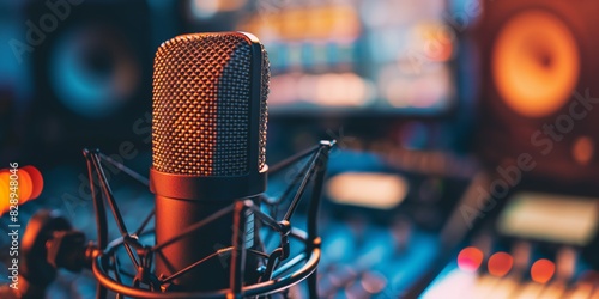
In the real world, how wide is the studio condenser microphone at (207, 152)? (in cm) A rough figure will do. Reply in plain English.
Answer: Measured across, the studio condenser microphone at (207, 152) comes to 5 cm.
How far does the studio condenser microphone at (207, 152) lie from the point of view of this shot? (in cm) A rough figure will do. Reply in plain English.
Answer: Looking through the camera, the studio condenser microphone at (207, 152) is about 43 cm away.
